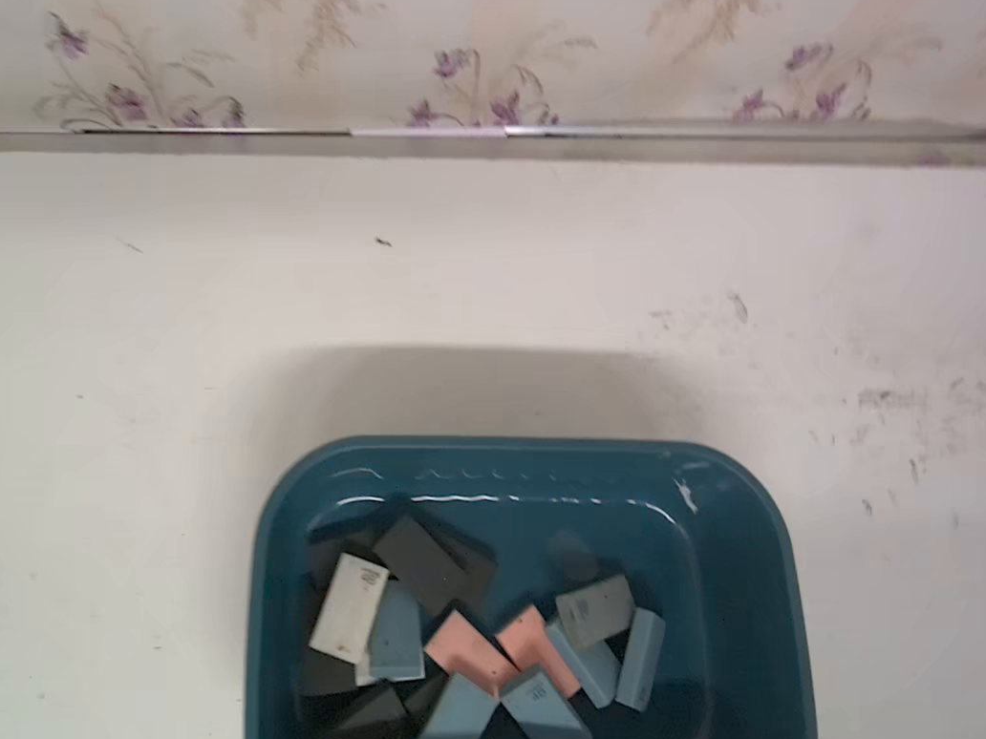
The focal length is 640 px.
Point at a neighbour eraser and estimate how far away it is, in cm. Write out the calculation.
Pixel: (458, 646)
Edges: (439, 629), (499, 687)
Size in pixels = √((499 - 439)² + (687 - 629)²) = 83 px
Physical size ≈ 4.0 cm
Distance from the camera = focal length · physical size / size in pixels = 640 · 4.0 / 83 = 30.8 cm
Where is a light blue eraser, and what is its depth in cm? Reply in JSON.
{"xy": [464, 707], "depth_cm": 30.9}
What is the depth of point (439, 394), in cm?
36.8
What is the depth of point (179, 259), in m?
0.375
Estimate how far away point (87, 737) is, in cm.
31.2
